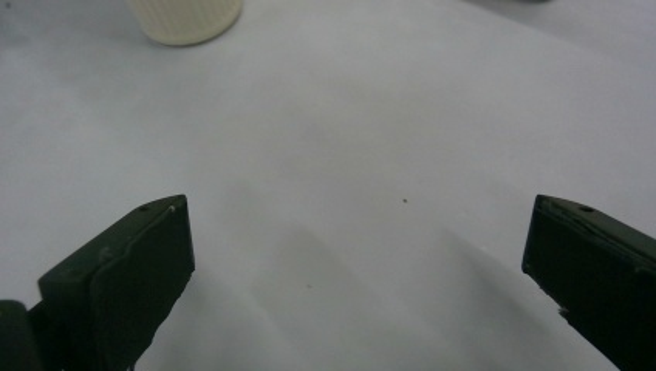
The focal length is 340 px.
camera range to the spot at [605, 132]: 132 millimeters
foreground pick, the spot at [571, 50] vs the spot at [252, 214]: the spot at [252, 214]
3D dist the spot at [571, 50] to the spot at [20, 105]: 265 millimeters
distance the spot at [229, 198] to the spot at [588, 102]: 153 millimeters
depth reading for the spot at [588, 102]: 140 millimeters
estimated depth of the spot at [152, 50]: 177 millimeters
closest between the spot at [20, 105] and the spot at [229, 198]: the spot at [229, 198]
